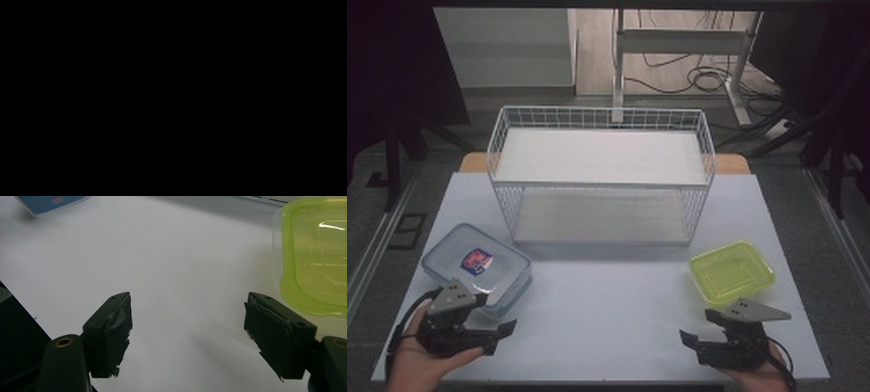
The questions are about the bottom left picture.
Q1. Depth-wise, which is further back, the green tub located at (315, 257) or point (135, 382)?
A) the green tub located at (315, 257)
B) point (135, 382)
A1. A

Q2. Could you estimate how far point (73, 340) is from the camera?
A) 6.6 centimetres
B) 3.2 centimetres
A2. A

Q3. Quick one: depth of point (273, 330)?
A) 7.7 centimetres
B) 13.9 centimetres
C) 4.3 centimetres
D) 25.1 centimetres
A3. A

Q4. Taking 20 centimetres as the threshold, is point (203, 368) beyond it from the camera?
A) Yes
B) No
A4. B

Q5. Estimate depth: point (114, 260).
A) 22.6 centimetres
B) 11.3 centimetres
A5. A

